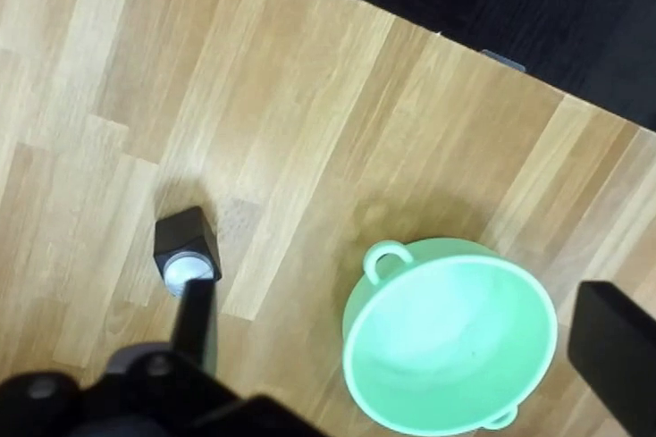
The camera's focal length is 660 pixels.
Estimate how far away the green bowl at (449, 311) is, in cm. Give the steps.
Actual size ~ 15.5 cm
Edge pixels: (343, 337), (556, 337)
Size in pixels = 556 - 343 = 213 px
Depth = focal length * actual size / size in pixels = 660 * 15.5 / 213 = 48.0 cm
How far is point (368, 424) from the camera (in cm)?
56.9
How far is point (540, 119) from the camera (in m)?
0.47
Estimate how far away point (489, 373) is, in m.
0.52
